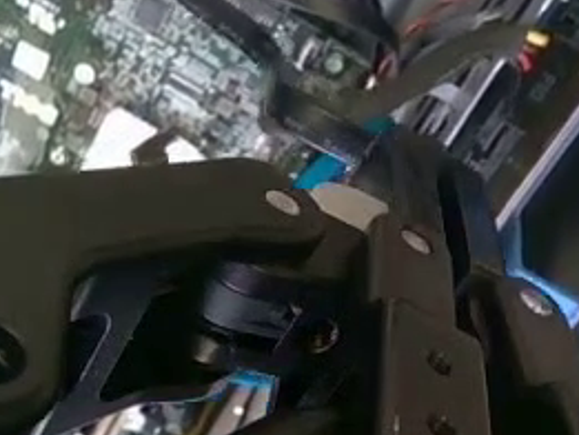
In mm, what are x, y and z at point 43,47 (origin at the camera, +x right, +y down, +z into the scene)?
(-99, -69, 371)

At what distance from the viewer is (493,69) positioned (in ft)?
0.686

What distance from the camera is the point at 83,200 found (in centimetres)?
9.8

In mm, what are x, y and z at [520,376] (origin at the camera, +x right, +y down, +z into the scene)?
(29, 20, 109)

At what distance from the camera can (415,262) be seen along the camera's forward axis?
0.397 ft

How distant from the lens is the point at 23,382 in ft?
0.242

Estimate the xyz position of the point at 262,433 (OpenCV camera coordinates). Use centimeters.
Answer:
(-0.2, 2.1, 8.7)

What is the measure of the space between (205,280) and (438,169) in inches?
2.46

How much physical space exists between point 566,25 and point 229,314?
0.121 meters

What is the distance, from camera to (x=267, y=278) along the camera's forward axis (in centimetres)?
11.1

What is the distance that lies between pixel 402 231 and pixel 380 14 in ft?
0.742

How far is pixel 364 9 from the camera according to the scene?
0.336 meters

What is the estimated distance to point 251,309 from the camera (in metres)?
0.119

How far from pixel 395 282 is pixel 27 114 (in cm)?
30.3

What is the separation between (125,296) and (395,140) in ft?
0.243

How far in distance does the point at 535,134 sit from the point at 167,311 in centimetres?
12.5

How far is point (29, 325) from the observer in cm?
7.9

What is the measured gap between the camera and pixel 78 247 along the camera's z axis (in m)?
0.090
